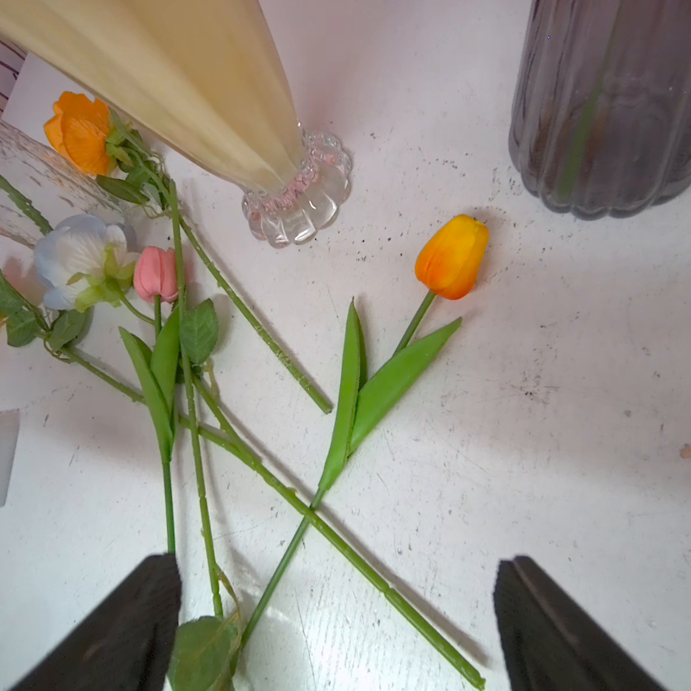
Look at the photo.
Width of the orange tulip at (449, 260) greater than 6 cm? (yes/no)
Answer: no
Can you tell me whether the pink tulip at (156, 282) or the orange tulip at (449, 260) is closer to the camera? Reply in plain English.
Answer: Of the pink tulip at (156, 282) and the orange tulip at (449, 260), nearest the camera position is the orange tulip.
